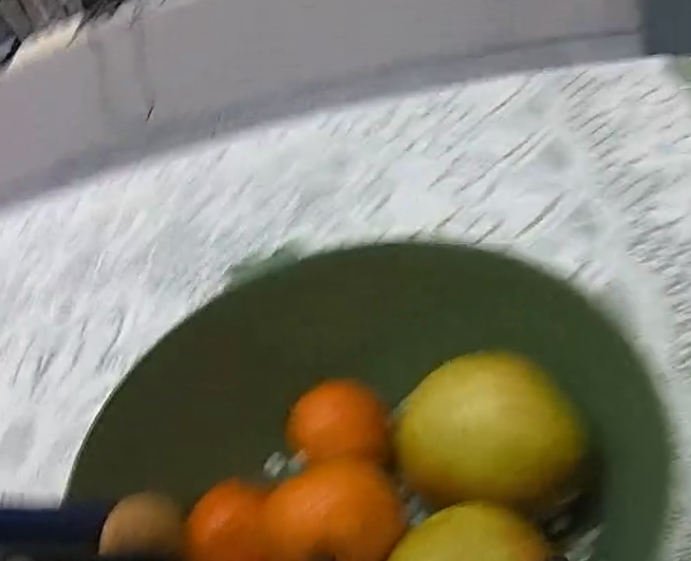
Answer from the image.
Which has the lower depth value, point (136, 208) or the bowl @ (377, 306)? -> bowl @ (377, 306)
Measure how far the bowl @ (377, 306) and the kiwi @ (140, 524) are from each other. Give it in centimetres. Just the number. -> 13.3
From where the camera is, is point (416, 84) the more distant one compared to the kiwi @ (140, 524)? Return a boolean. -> true
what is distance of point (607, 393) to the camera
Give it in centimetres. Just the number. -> 21.8
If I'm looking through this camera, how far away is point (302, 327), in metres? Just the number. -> 0.288
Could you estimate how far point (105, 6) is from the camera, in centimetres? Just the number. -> 167.3
